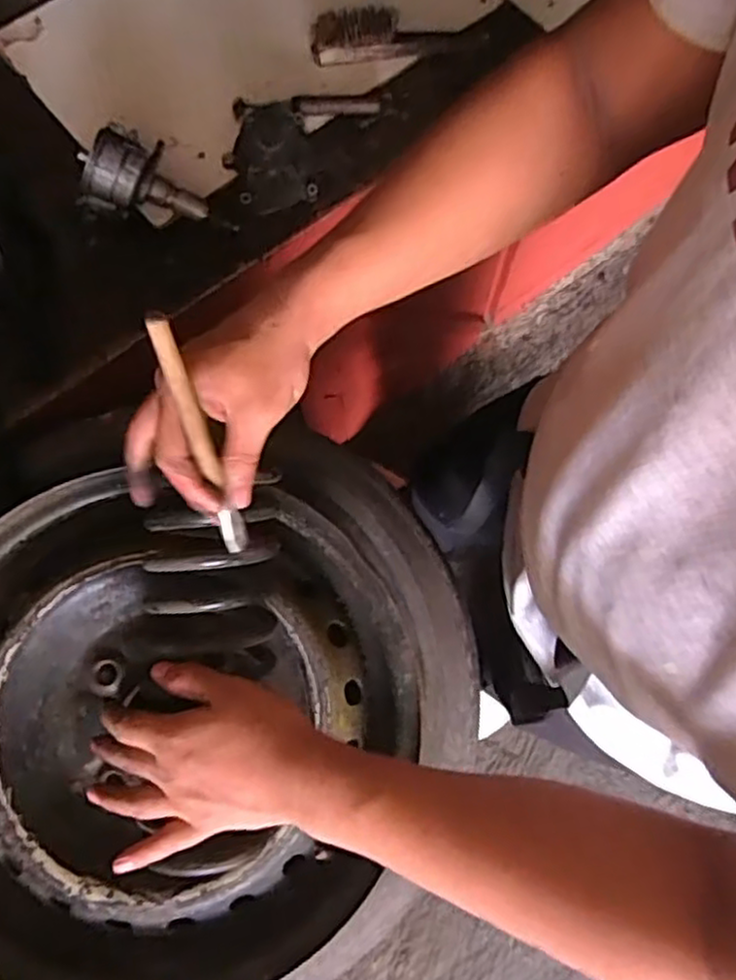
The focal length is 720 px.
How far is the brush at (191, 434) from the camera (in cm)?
40.1
